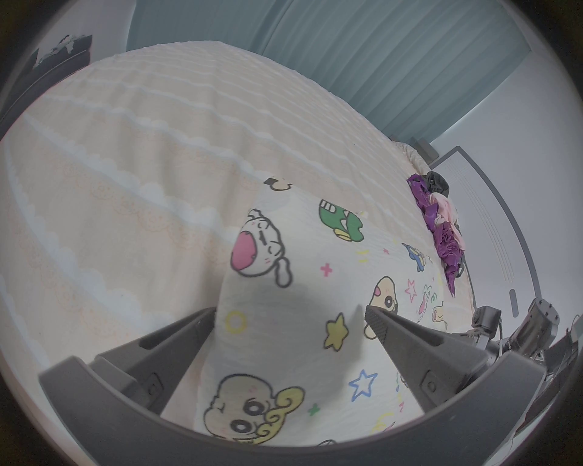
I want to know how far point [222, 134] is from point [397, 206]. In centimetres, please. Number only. 37
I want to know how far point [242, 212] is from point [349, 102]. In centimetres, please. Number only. 148
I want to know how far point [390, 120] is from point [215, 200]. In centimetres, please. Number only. 167
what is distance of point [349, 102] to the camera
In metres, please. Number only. 1.02
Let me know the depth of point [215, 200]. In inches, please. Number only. 5
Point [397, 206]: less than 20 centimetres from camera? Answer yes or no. No
